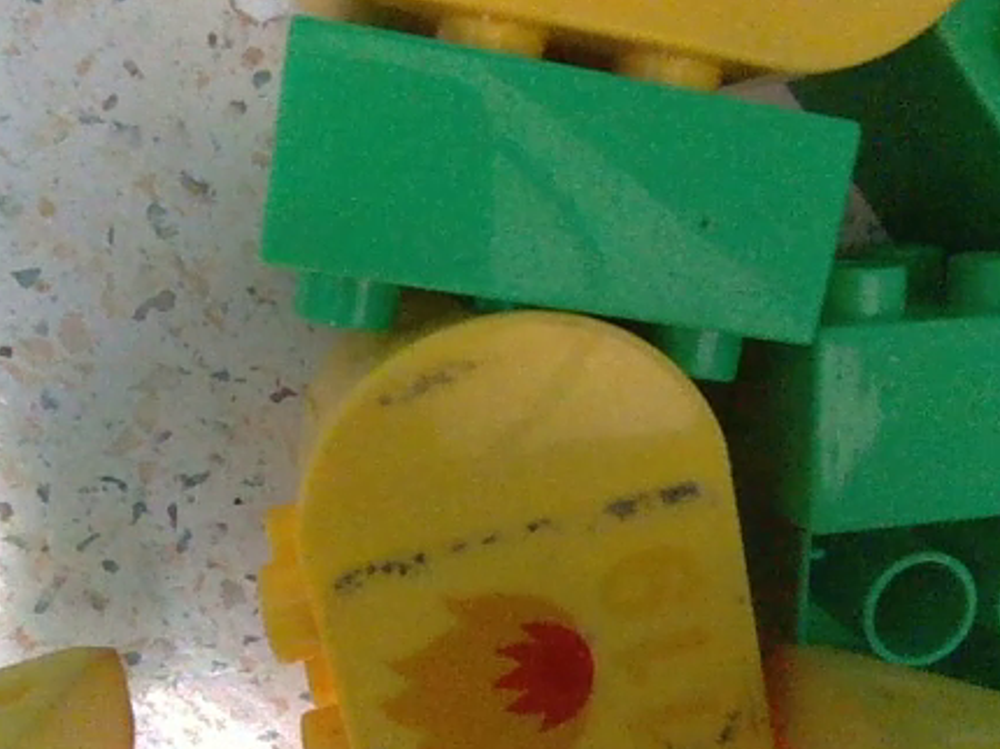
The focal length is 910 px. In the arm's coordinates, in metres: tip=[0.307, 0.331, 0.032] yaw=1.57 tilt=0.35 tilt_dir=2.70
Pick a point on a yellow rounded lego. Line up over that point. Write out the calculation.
Yellow rounded lego: at (531, 580)
Spot straight below the gripper: (442, 694)
Gap right in the picture ≈ 0.006 m
Gap up in the picture ≈ 0.017 m
Picture right, in the arm's axes = (cos(yaw), sin(yaw)) = (cos(1.57), sin(1.57)) = (0.001, 1.000)
Picture up, in the arm's axes = (-sin(yaw), cos(yaw)) = (-1.000, 0.001)
Move = gap right * picture right + gap up * picture up = 0.006 * (0.001, 1.000) + 0.017 * (-1.000, 0.001) = (-0.017, 0.006) m
New position = tip + move = (0.307, 0.331) + (-0.017, 0.006) = (0.290, 0.337) m
Length of the move = sqrt((-0.017)^2 + 0.006^2) = 0.018 m
Already lined up (within 0.02 m)? 0.018 < 0.02, so yes
